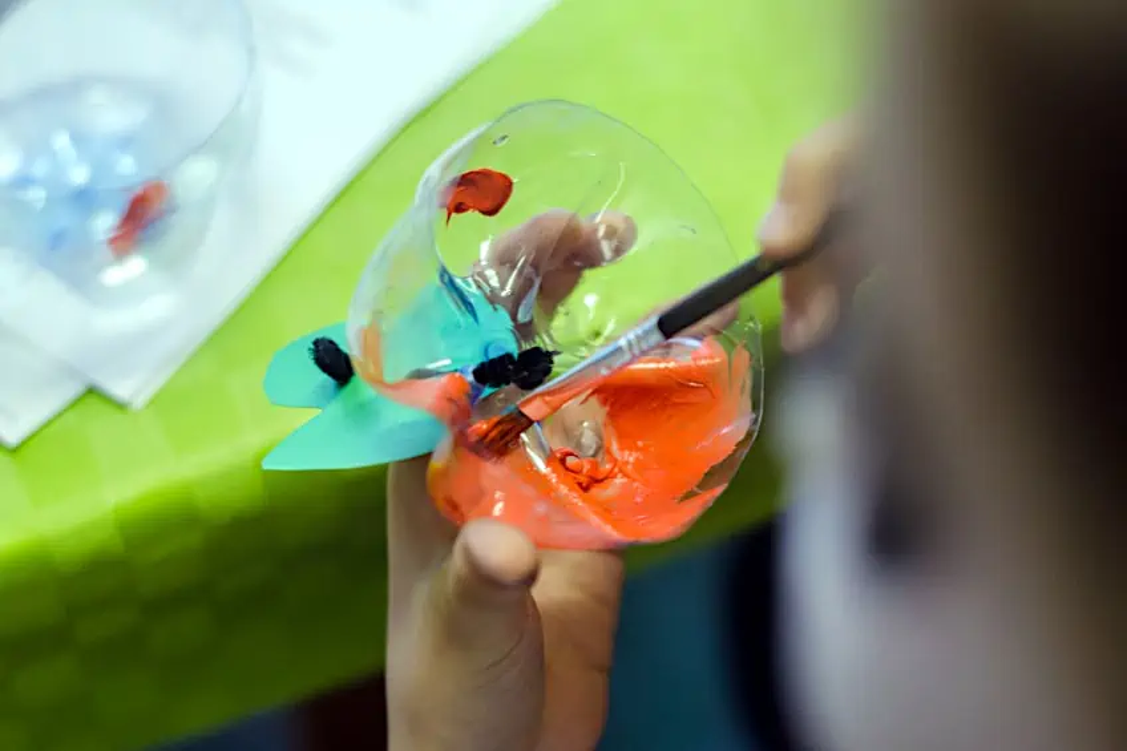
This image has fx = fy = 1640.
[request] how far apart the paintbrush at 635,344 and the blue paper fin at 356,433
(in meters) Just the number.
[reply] 0.08
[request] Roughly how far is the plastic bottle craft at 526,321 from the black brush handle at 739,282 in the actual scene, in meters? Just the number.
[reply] 0.08
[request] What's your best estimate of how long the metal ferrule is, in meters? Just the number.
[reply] 0.04
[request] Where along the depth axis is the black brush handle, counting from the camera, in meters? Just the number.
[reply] 0.38
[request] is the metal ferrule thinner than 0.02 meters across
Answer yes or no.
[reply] Yes.
